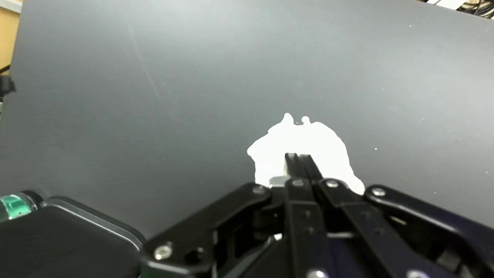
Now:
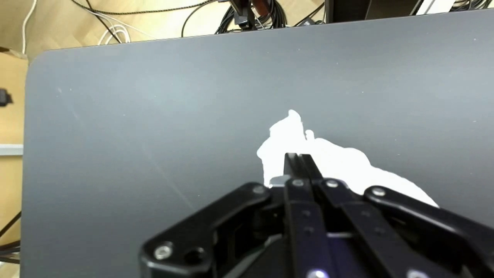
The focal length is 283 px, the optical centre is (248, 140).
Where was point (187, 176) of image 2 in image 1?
[158, 66]
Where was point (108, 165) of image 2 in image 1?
[95, 36]
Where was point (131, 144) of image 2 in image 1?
[119, 24]
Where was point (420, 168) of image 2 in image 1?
[332, 112]
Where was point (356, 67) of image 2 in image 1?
[316, 18]
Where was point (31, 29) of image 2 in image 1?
out of view
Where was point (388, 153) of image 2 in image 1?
[314, 94]
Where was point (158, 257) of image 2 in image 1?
on the gripper
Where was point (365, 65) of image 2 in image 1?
[324, 19]
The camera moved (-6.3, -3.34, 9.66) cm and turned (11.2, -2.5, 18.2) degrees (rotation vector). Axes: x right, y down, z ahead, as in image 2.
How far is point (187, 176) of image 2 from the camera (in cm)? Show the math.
Match in image 1: (158, 66)
Lens distortion: small
Without the rotation = (158, 66) rotated by (-11.2, 2.5, -18.2) degrees = (164, 151)
Shift in y = 151 − 176 = -25 px
Pixels from centre = 151 − 140 = 11 px
Depth = (focal length × move down − pixels from centre × move ahead) ÷ shift = (283 × (-3.34) − 11 × 9.66) ÷ (-25) = (-945.22 − 106.26) ÷ (-25) = -1051.48 ÷ (-25) = 42.1 cm
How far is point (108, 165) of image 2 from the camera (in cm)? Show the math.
Match in image 1: (95, 36)
Lens distortion: small
Without the rotation = (95, 36) rotated by (-11.2, 2.5, -18.2) degrees = (100, 143)
Shift in y = 143 − 165 = -22 px
Pixels from centre = 143 − 140 = 3 px
Depth = (focal length × move down − pixels from centre × move ahead) ÷ shift = (283 × (-3.34) − 3 × 9.66) ÷ (-22) = (-945.22 − 28.98) ÷ (-22) = -974.2 ÷ (-22) = 44.3 cm
